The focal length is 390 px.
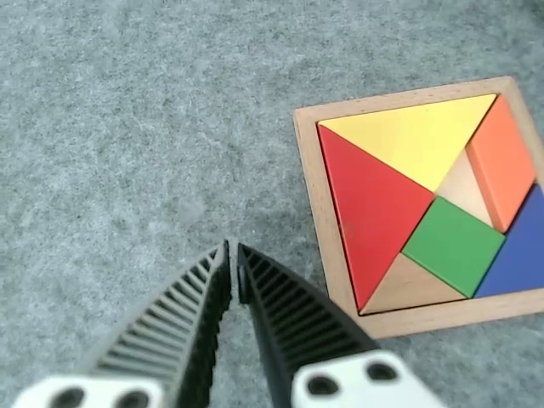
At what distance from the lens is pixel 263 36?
8.42 inches

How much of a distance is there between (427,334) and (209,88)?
0.521 feet

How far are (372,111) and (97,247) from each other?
150 millimetres

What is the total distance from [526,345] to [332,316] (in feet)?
0.42

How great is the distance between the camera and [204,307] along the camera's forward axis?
0.10 metres

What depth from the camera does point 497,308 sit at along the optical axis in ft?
0.56

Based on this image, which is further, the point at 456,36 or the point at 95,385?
the point at 456,36

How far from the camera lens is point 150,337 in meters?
0.09

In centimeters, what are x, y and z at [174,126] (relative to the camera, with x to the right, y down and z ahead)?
(-4.7, -4.0, 19.9)

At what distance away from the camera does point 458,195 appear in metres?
0.18

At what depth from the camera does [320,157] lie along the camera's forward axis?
0.19 metres

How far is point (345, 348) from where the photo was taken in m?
0.09

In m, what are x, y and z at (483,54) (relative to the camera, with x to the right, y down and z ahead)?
(0.118, -0.080, 0.210)

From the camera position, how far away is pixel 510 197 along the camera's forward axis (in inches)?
7.21

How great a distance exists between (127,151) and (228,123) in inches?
2.08

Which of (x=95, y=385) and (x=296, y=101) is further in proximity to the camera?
(x=296, y=101)

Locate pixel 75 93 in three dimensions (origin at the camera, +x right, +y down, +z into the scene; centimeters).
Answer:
(-10.1, -5.8, 20.5)

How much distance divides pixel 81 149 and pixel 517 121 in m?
0.22

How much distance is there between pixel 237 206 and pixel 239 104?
2.18 inches

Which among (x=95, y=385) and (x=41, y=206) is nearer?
(x=95, y=385)

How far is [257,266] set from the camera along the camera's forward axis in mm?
119
